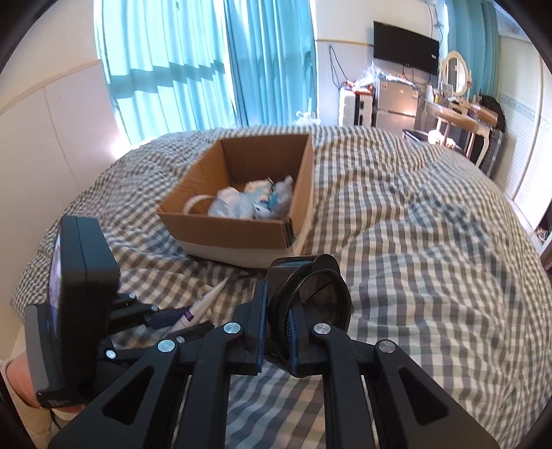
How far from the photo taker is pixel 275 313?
98 mm

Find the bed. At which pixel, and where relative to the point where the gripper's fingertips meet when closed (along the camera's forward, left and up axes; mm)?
(431, 242), offset (114, -221, 22)

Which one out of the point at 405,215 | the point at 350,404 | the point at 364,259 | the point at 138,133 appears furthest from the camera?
the point at 138,133

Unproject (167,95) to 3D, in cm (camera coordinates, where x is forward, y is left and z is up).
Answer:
(106.8, 71.4, 90.7)

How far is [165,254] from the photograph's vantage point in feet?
1.034

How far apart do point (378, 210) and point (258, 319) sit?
310 millimetres

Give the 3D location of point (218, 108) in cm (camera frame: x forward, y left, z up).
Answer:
(172.2, 53.6, 116.5)

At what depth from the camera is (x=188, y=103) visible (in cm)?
130.4

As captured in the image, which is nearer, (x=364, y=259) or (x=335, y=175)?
(x=364, y=259)

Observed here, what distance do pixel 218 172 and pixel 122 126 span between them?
2.751 ft

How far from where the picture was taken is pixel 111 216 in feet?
1.018

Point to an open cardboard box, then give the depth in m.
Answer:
(237, 204), 0.269 m

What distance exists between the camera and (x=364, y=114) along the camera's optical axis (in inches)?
60.22

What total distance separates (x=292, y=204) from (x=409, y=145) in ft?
1.821

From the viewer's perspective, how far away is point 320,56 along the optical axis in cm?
154.6

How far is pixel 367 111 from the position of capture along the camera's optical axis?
149.9 centimetres

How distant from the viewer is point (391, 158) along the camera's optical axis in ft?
1.516

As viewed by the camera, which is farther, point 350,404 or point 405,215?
point 405,215

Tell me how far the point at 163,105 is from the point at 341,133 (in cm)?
118.0

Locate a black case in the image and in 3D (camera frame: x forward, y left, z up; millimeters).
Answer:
(307, 310), at (94, -15, -37)
